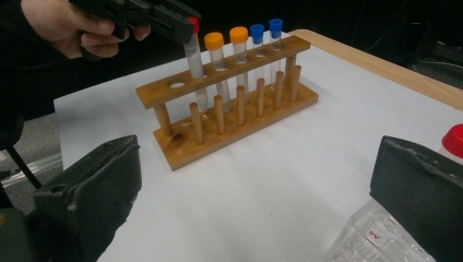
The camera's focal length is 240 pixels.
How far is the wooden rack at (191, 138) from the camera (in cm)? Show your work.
Physical size ≈ 19.7 cm
Edges: (159, 127), (300, 69)
Apparent size = sqrt((300 - 159)^2 + (127 - 69)^2) = 152 px
Distance from the camera = focal length * physical size / apparent size = 240 * 19.7 / 152 = 31.1 cm
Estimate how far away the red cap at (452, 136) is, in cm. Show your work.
Physical size ≈ 1.6 cm
Edges: (452, 127), (452, 153)
Apparent size = 153 - 127 = 26 px
Distance from the camera = focal length * physical size / apparent size = 240 * 1.6 / 26 = 14.8 cm
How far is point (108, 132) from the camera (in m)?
0.35
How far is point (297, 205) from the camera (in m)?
0.25
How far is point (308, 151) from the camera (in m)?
0.30
